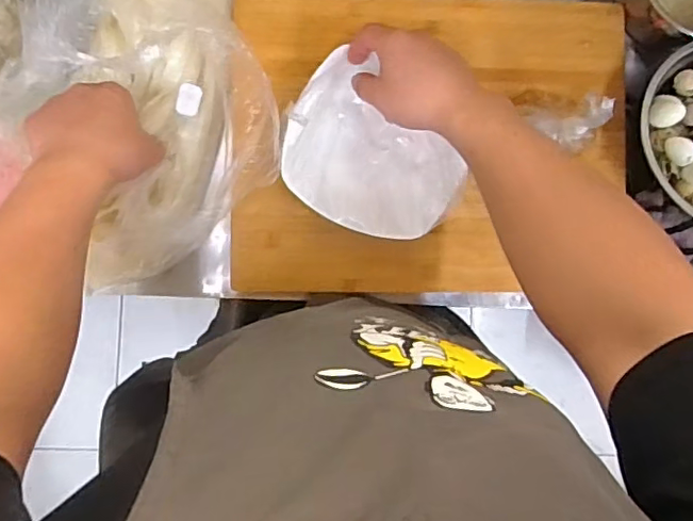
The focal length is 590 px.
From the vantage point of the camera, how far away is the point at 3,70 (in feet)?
1.710

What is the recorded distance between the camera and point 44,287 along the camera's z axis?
14.75 inches

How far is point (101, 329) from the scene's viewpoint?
1.344 meters

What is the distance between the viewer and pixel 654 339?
309 mm

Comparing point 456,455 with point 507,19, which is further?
point 507,19

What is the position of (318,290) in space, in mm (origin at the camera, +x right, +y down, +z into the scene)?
(-26, 29, 588)

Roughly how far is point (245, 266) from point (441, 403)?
32.4 cm

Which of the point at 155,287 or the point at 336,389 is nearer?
the point at 336,389

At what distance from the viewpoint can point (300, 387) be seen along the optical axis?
12.59 inches

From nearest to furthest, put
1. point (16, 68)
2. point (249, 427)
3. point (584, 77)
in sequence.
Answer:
point (249, 427) < point (16, 68) < point (584, 77)

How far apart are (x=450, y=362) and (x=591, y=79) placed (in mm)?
390

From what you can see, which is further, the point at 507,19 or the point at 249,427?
the point at 507,19

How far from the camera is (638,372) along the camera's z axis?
313mm

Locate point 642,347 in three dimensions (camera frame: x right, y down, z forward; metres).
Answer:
(0.159, 0.047, 0.314)

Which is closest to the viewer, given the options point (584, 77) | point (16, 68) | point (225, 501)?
point (225, 501)

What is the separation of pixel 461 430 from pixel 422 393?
3.7 cm

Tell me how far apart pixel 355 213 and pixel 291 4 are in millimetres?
218

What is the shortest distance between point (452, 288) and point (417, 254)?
0.159ft

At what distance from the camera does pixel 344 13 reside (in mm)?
576

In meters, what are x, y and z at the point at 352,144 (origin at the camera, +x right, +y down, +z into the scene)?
(0.007, -0.112, 0.569)

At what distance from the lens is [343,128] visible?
0.562m

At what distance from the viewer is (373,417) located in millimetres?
282

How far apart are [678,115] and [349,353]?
409mm
